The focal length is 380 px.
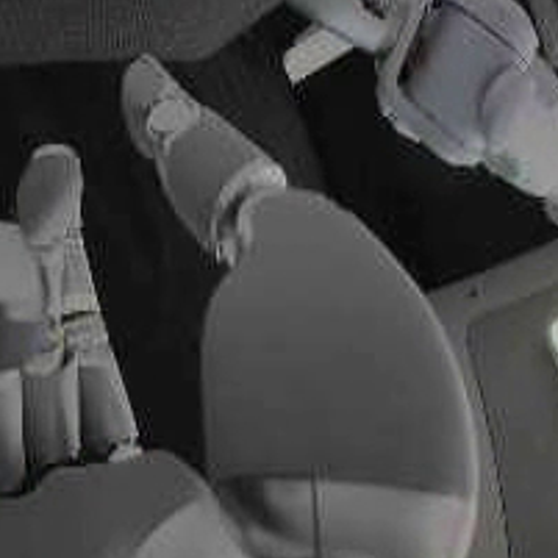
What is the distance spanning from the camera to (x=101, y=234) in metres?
0.687

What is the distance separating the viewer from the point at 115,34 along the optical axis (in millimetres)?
378

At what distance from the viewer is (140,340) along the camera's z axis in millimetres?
725

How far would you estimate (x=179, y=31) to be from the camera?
1.650ft

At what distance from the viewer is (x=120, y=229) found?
73.8 centimetres

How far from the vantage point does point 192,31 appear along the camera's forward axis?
54.1 cm

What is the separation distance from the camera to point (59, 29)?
0.921ft

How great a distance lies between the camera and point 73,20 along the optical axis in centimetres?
28.5

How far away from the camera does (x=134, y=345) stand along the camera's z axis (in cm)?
71.0
